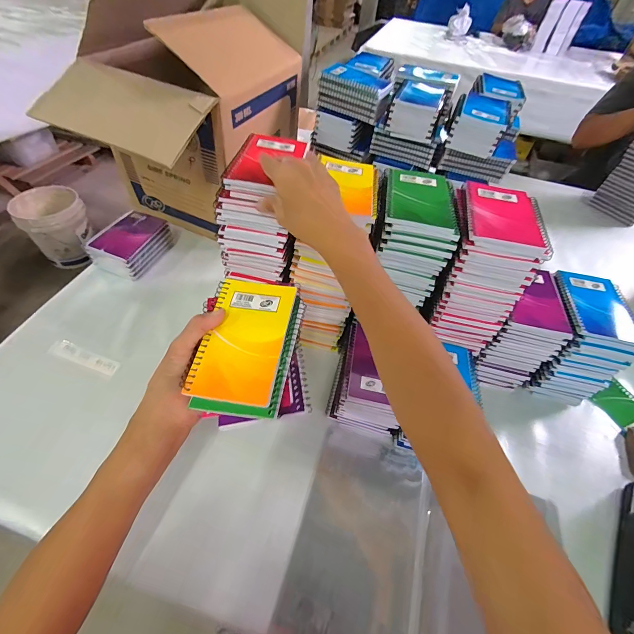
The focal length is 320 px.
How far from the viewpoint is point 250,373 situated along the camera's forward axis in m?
0.296

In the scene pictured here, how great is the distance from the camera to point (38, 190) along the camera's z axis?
1.738 meters

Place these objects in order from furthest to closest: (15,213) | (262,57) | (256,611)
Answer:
(15,213), (262,57), (256,611)

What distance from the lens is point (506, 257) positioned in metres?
0.380

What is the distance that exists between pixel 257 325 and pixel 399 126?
0.545m

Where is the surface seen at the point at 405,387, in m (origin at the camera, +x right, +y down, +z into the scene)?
(0.078, 0.062, 0.284)

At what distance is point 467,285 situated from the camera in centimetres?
41.6

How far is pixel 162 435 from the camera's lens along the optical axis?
0.966 feet

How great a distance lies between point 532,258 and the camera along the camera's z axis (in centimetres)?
37.4

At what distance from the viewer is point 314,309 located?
502 mm

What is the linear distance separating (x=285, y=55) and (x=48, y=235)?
164.7cm

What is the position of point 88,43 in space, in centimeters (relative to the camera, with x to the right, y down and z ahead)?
(-38.1, -45.6, 53.9)

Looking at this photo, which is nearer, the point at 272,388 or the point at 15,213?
the point at 272,388

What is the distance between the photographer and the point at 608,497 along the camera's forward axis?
45.8 cm

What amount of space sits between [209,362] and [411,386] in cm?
18.6

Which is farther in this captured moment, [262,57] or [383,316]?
[262,57]

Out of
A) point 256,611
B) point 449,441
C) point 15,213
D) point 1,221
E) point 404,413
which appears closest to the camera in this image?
point 449,441

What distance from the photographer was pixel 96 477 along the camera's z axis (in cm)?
29.3

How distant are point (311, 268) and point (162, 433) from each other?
0.277 meters

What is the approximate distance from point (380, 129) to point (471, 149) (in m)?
0.184

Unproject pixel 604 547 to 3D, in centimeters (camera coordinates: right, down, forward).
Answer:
(37.6, 30.2, 42.2)

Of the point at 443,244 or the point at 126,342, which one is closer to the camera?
the point at 443,244

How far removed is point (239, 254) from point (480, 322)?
35.3 centimetres
